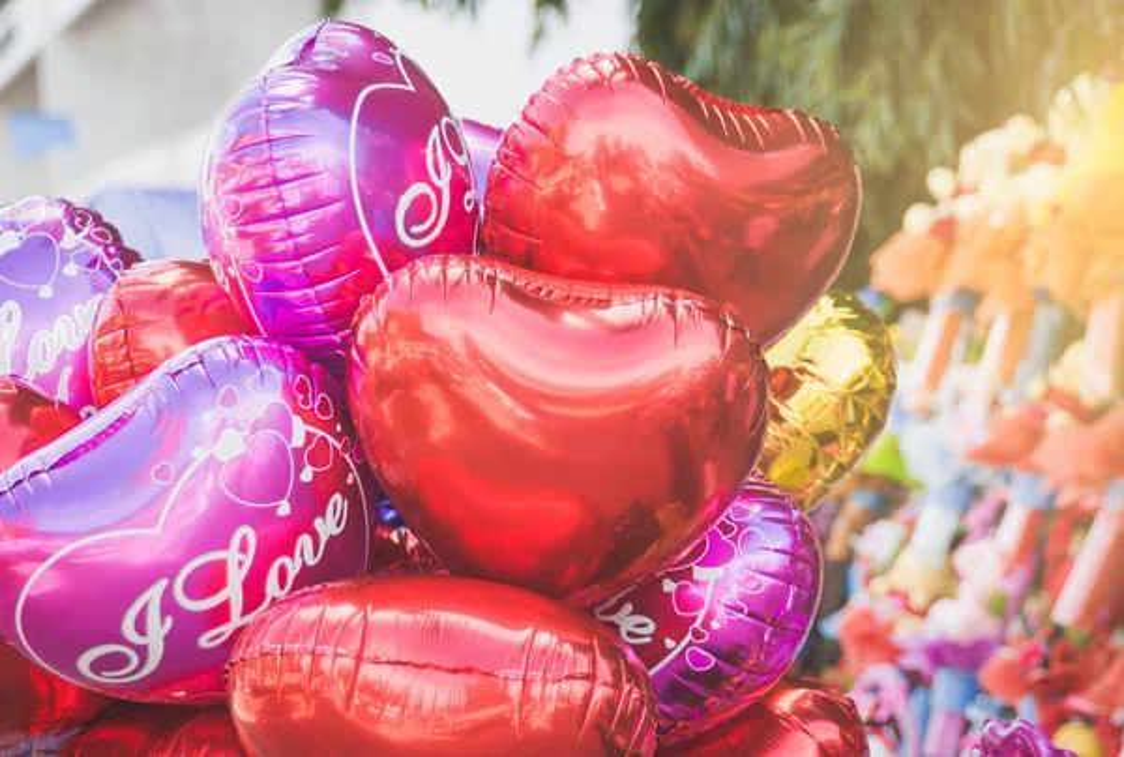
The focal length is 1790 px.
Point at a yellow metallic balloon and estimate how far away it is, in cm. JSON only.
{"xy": [827, 396], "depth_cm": 211.3}
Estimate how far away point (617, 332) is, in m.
1.65
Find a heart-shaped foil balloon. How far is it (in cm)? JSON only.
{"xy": [553, 418], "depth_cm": 162.7}
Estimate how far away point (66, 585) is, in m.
1.63
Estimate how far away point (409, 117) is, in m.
1.79
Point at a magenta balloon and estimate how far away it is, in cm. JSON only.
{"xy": [334, 186], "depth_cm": 172.9}
